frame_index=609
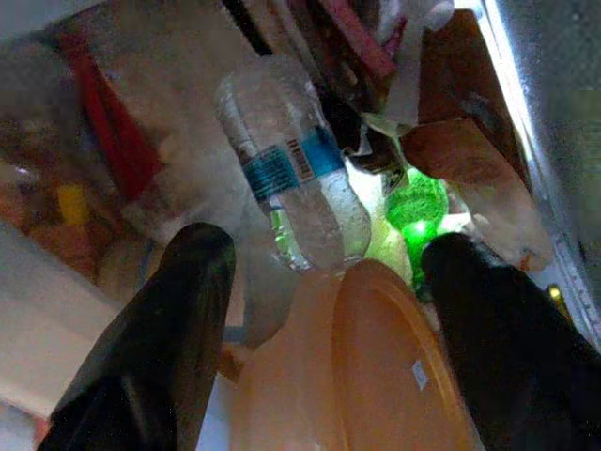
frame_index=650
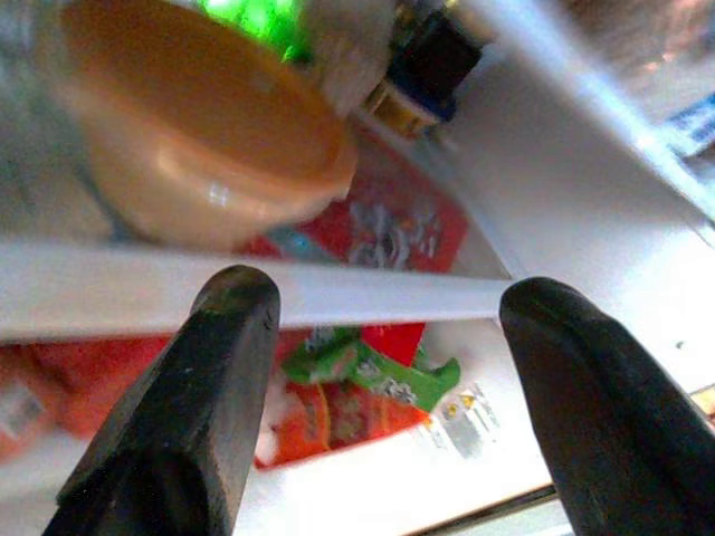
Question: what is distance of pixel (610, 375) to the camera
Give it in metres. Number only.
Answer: 0.066

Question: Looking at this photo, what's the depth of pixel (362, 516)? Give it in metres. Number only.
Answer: 0.603

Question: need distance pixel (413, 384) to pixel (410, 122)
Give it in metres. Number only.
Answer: 0.274

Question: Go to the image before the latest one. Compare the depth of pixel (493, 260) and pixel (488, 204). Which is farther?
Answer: pixel (488, 204)

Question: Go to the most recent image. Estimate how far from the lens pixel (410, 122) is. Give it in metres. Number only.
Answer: 0.490

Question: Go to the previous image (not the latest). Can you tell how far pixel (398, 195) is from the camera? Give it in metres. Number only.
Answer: 0.427

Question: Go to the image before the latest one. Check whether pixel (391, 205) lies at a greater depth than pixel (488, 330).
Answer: Yes

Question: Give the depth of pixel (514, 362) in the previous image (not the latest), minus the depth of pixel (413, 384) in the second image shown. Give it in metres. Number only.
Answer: -0.368

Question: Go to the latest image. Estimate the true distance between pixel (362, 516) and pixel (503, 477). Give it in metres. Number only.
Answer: 0.221

